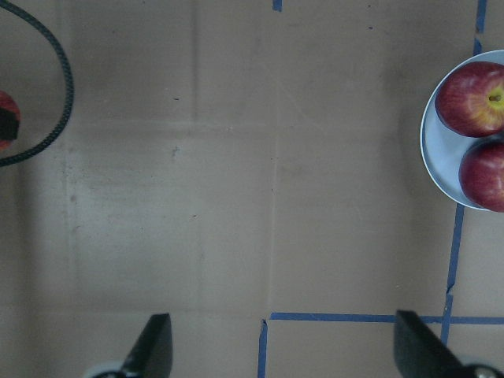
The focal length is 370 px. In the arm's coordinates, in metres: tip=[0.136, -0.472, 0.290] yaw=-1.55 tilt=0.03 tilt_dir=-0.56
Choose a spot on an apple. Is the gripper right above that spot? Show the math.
Apple: at (469, 98)
Going straight down, the gripper lands at: (262, 218)
Gap right in the image ≈ 0.205 m
Gap up in the image ≈ 0.127 m
Image right, in the arm's axes = (cos(yaw), sin(yaw)) = (cos(-1.55), sin(-1.55)) = (0.021, -1.000)
Image up, in the arm's axes = (-sin(yaw), cos(yaw)) = (1.000, 0.021)
Move = gap right · image right + gap up · image up = 0.205 · (0.021, -1.000) + 0.127 · (1.000, 0.021) = (0.131, -0.202) m
New position = tip + move = (0.136, -0.472) + (0.131, -0.202) = (0.267, -0.674) m
Distance to move = √(0.131² + (-0.202)²) = 0.241 m
Lined up (within 0.02 m)? 0.241 ≥ 0.02, so no
